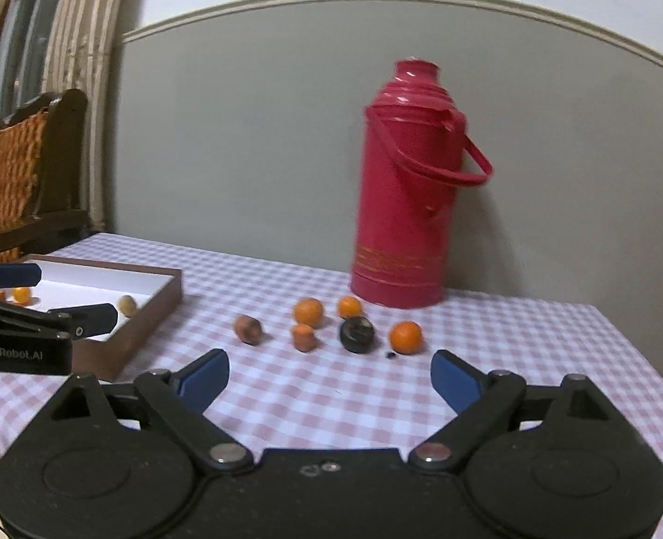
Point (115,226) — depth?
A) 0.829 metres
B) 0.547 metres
A
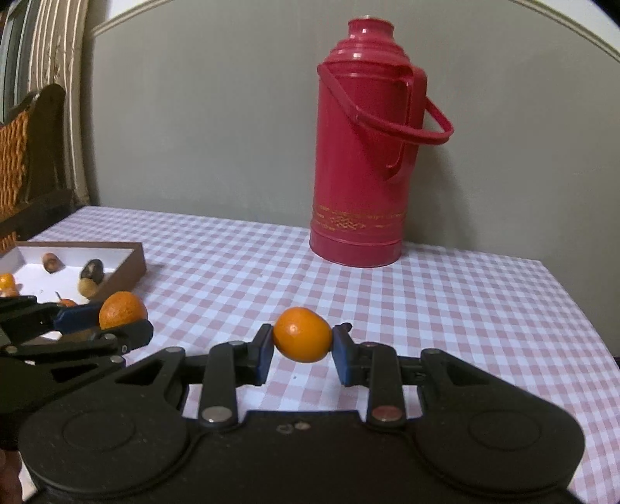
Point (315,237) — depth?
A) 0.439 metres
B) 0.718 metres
A
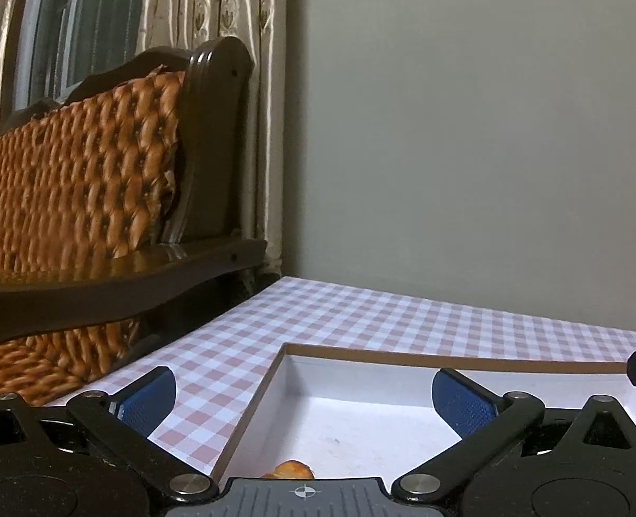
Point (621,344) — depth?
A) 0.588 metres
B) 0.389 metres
B
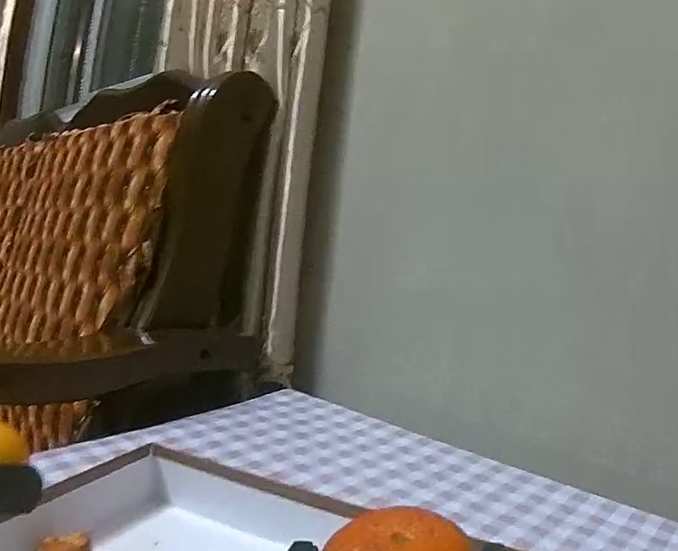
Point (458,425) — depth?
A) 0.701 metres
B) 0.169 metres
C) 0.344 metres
A
